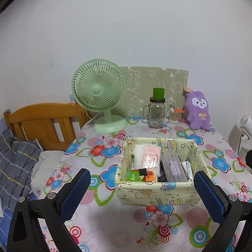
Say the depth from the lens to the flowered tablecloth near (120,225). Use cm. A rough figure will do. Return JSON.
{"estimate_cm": 21}

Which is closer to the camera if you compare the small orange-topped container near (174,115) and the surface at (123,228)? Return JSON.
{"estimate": "surface at (123,228)"}

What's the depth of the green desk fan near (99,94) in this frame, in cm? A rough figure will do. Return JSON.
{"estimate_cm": 44}

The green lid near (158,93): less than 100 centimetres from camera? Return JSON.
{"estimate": true}

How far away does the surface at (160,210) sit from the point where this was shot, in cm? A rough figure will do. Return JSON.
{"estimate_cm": 23}

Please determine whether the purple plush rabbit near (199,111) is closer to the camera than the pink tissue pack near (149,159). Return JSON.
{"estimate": false}

